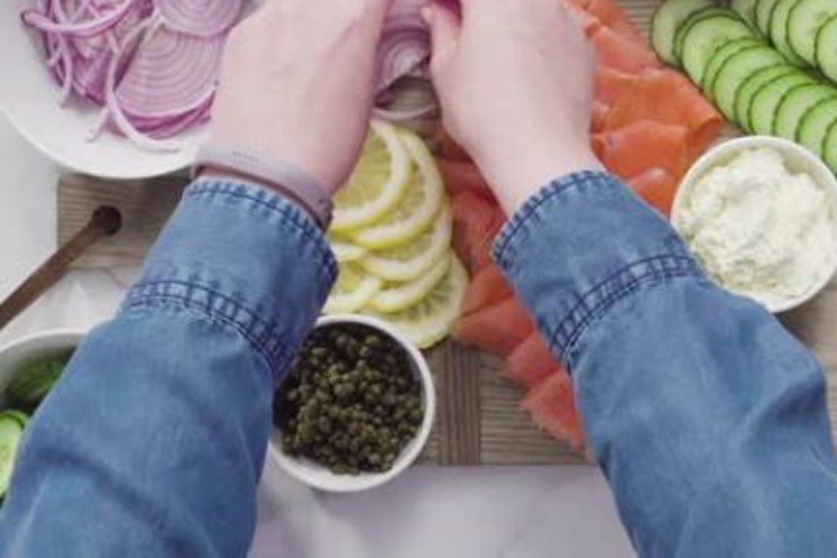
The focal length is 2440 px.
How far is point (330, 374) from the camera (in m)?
1.295
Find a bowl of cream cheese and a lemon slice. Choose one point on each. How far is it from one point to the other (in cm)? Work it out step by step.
Bowl of cream cheese: pixel (764, 219), depth: about 129.7 cm
Lemon slice: pixel (413, 202), depth: about 133.6 cm
Difference in the image plane: about 19.1 cm
Depth difference = 133.6 - 129.7 = 3.9 cm
Total distance = sqrt(difference in the image plane^2 + depth difference^2) = sqrt(19.1^2 + 3.9^2) = 19.5 cm
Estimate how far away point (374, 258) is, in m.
1.337
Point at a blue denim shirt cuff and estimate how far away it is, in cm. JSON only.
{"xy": [241, 268], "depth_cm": 114.5}
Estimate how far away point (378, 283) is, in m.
1.336
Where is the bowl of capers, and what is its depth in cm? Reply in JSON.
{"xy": [351, 405], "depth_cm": 130.1}
